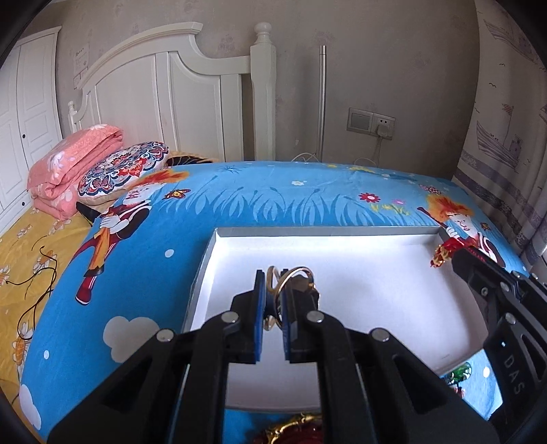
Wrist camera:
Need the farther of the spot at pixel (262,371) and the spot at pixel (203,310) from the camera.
The spot at pixel (203,310)
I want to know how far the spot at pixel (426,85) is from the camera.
476 millimeters
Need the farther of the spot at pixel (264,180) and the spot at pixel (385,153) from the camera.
The spot at pixel (385,153)
